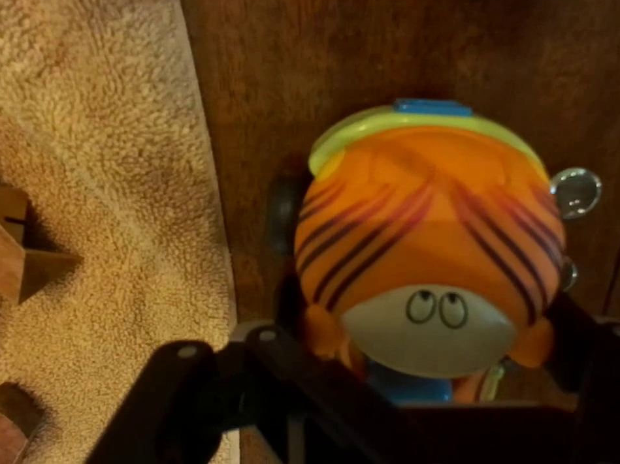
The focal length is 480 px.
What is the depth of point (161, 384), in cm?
10.0
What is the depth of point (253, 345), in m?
0.116
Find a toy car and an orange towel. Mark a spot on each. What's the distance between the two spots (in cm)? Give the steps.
Toy car: at (433, 236), depth ≈ 11.9 cm
Orange towel: at (119, 210), depth ≈ 17.7 cm
Gap across the image ≈ 10.3 cm
Depth gap = 17.7 - 11.9 = 5.8 cm
Distance = √(gap across the image² + depth gap²) = √(10.3² + 5.8²) = 11.8 cm
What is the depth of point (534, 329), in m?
0.136
